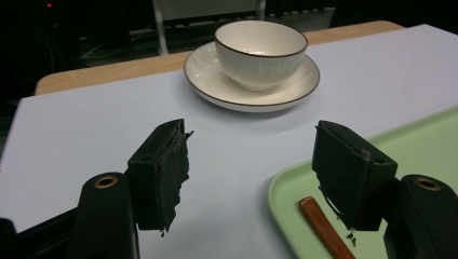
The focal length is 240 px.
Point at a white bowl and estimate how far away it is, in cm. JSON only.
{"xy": [261, 45], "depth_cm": 33.4}
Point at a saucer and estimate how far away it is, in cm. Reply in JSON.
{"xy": [215, 86], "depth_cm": 32.4}
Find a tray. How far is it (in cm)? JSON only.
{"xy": [420, 144], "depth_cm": 26.1}
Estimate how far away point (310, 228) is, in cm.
18.9
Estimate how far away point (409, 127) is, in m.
0.269
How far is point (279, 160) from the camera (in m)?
0.243
